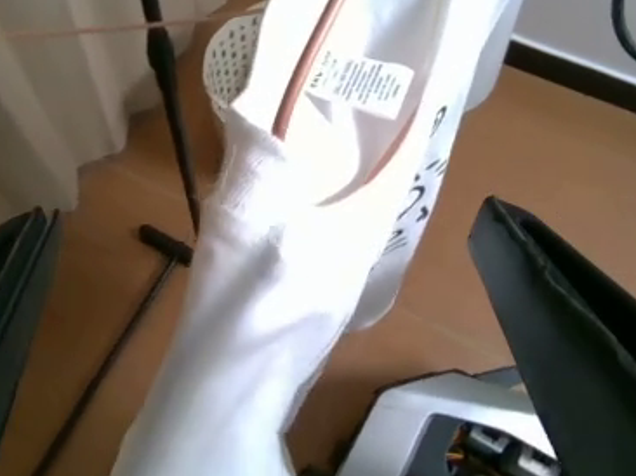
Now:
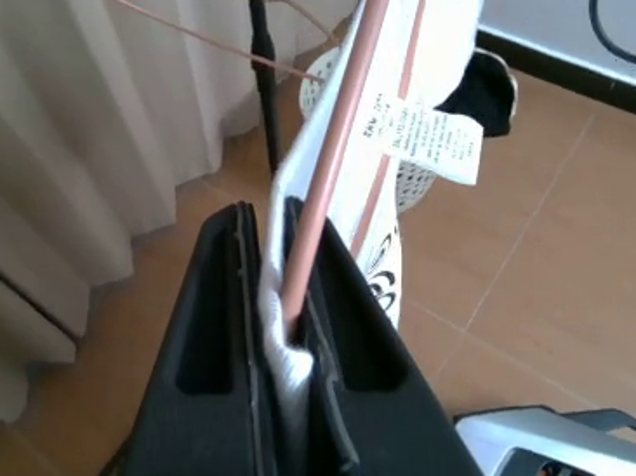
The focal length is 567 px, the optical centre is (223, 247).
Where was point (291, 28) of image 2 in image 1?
out of view
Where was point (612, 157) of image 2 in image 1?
[504, 114]
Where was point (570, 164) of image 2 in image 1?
[467, 122]
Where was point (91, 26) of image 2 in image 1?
out of view
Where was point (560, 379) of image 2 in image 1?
[467, 334]
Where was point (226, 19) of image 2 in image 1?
out of view
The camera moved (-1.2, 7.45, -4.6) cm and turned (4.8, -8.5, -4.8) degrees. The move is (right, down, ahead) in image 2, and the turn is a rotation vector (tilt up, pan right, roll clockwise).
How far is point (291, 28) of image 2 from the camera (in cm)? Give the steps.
Same point in image 1: out of view, so can't triangulate
Estimated depth ≈ 155.9 cm
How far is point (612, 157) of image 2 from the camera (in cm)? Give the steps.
Same point in image 1: (504, 114)
Lens distortion: small
Corrected for the turn = (504, 114) rotated by (-4.8, 8.5, 4.8) degrees = (622, 183)
Shift in y = 183 − 157 = 26 px
Pixels from centre = 183 − 247 = -64 px
Depth = (focal length × move down − pixels from centre × move ahead) ÷ shift = (567 × 7.45 − (-64) × (-4.6)) ÷ 26 = (4224.15 − 294.4) ÷ 26 = 3929.75 ÷ 26 = 151.1 cm
